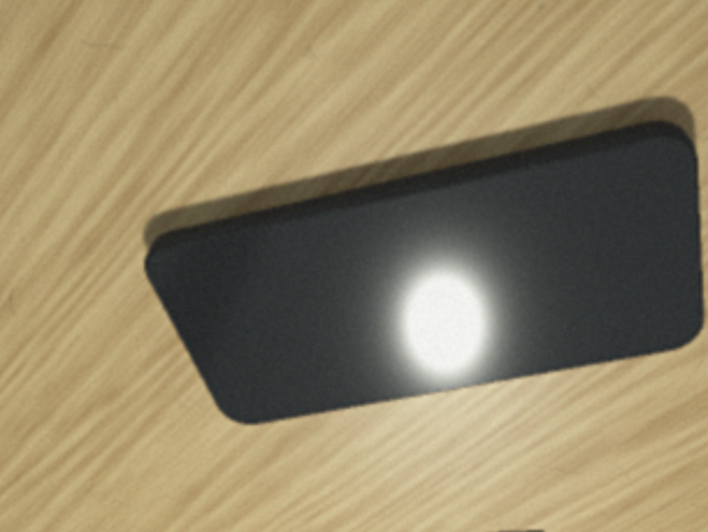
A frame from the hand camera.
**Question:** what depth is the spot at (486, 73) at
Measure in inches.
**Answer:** Roughly 7.4 inches.

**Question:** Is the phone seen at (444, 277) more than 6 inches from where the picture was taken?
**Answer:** Yes.

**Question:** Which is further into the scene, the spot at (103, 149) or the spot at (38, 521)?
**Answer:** The spot at (38, 521).

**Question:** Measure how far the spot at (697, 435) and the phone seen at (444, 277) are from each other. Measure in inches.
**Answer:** Roughly 4.3 inches.

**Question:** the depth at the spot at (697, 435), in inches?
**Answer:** Roughly 9.8 inches.

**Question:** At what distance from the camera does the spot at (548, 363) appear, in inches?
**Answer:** Roughly 8.9 inches.

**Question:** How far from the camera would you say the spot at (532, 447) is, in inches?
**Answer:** Roughly 10.1 inches.

